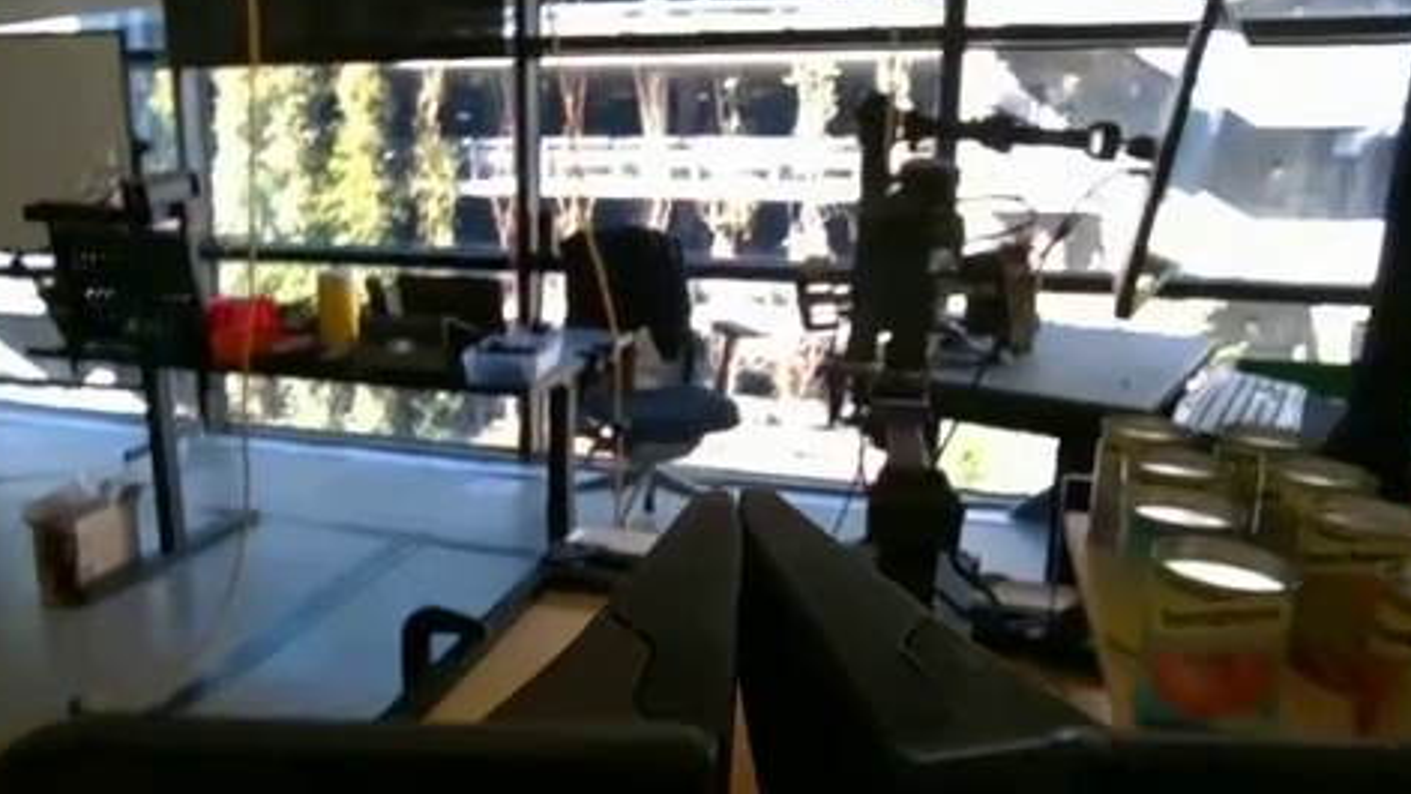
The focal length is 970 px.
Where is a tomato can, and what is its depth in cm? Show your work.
Pixel: (1361, 534)
Edge pixels: (1295, 658), (1384, 501)
Apparent size = √((1384 − 1295)² + (658 − 501)²) = 180 px
True size ≈ 11.0 cm
Distance from the camera = focal length × true size / apparent size = 970 × 11.0 / 180 = 59.3 cm
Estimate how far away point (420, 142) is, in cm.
375.6
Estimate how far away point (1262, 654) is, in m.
0.472
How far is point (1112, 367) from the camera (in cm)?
142.7
